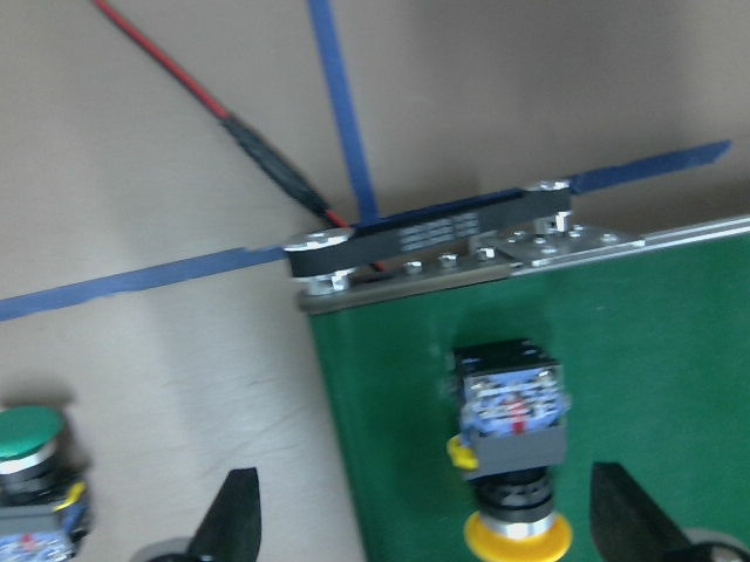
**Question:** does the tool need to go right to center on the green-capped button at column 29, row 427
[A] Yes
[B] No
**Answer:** B

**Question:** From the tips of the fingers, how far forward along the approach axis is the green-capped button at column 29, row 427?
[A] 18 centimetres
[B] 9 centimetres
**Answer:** B

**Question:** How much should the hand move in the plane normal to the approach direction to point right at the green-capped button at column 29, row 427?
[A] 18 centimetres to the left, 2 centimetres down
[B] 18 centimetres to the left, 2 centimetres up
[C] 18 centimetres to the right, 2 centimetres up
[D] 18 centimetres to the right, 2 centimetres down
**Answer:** A

